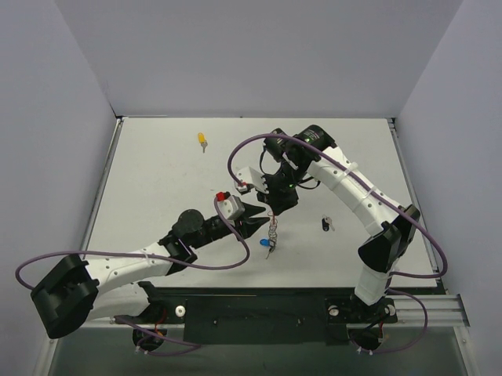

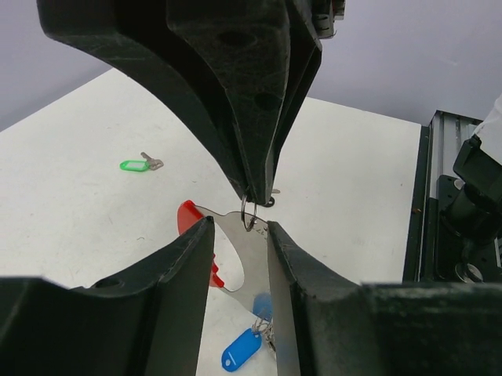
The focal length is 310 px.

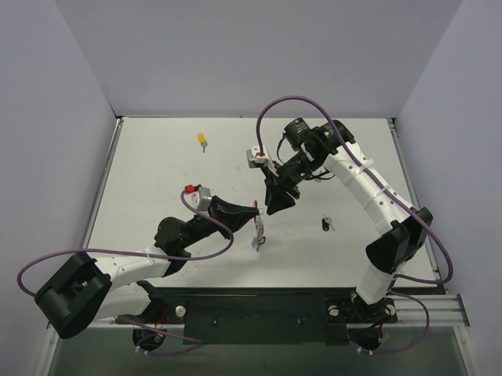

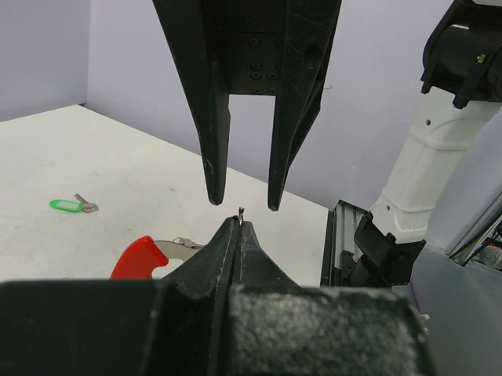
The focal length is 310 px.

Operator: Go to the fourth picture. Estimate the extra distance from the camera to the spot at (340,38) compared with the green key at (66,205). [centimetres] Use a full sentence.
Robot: The spot at (340,38) is more remote from the camera than the green key at (66,205) by 14.7 cm.
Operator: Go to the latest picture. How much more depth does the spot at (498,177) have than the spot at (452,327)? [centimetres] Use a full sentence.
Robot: With the spot at (452,327) set to zero depth, the spot at (498,177) sits at 12.3 cm.
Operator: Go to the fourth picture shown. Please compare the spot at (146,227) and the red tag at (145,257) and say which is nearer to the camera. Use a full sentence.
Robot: Comparing the spot at (146,227) with the red tag at (145,257), the nearer to the camera is the red tag at (145,257).
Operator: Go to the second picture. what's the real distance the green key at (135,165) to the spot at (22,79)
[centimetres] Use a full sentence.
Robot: The vector from the green key at (135,165) to the spot at (22,79) has a length of 30.7 cm.
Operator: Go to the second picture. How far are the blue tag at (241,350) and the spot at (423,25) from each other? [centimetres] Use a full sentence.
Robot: The direct distance between the blue tag at (241,350) and the spot at (423,25) works out to 59.7 cm.
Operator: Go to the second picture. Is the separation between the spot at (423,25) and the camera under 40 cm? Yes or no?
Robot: no
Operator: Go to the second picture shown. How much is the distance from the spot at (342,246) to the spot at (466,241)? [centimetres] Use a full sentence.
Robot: distance from the spot at (342,246) to the spot at (466,241) is roughly 16.2 cm
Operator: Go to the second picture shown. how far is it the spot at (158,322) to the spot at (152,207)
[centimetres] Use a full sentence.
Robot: Between the spot at (158,322) and the spot at (152,207), the distance is 39.6 cm.
